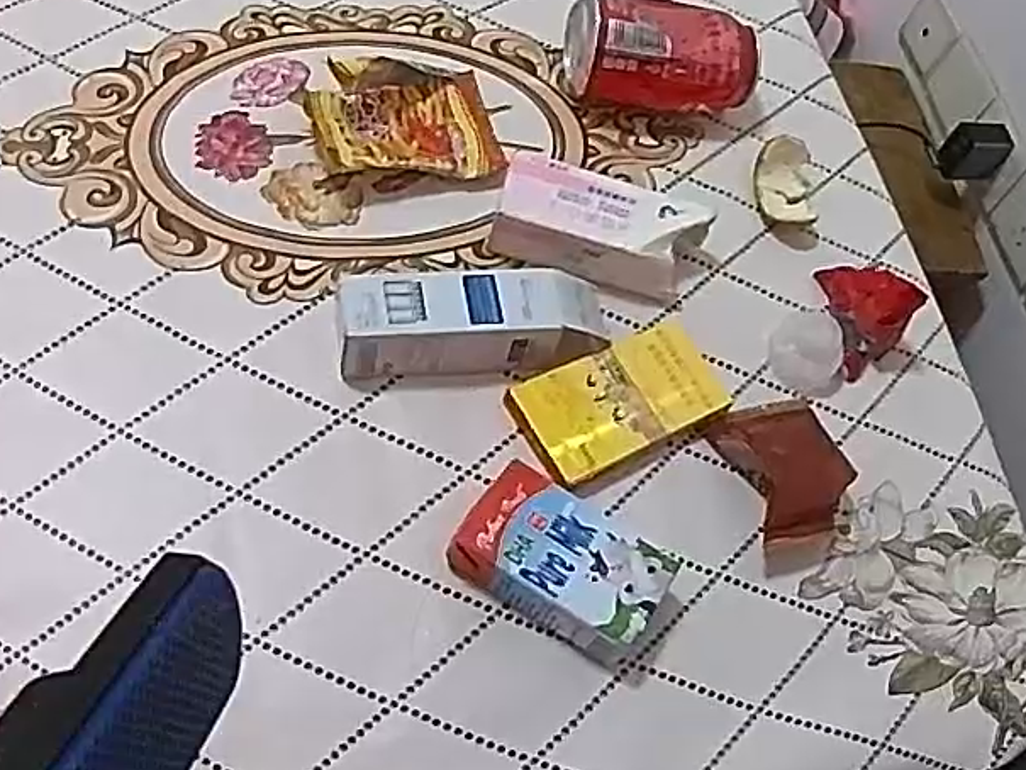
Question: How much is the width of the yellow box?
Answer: 52 millimeters.

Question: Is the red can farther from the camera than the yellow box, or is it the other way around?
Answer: The red can.

